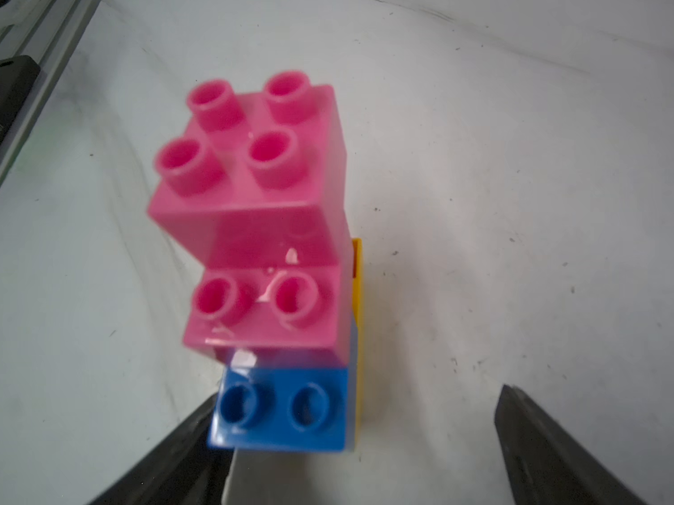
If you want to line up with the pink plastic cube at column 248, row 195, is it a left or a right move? left
